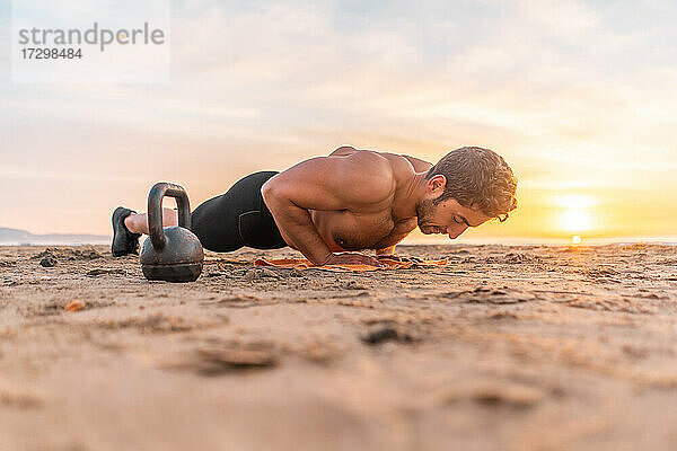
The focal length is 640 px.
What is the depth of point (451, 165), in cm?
223.7
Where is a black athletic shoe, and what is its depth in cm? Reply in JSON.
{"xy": [123, 235], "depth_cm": 289.0}
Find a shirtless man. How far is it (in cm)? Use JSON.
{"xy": [345, 204], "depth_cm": 222.1}
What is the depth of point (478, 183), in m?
2.200
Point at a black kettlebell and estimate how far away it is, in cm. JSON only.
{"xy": [170, 240], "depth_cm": 186.5}
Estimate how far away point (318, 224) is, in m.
2.470
